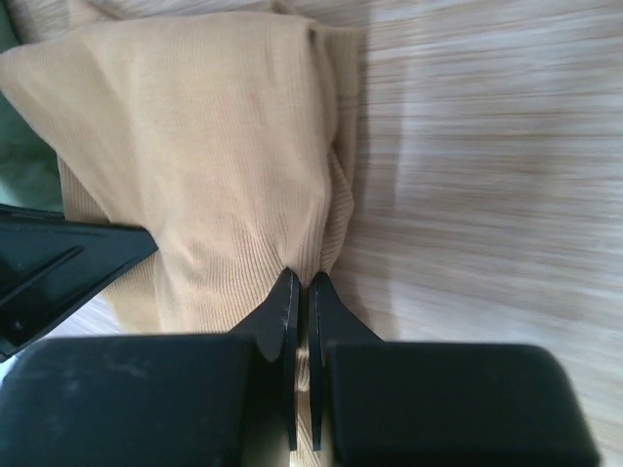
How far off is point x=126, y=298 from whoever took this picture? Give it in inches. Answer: 8.7 inches
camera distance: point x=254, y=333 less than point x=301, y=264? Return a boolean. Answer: True
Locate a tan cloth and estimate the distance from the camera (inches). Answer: x=196, y=146, 5.9 inches
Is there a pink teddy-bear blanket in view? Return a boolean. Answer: False
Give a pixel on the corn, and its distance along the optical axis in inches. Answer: I don't see any corn in this image.
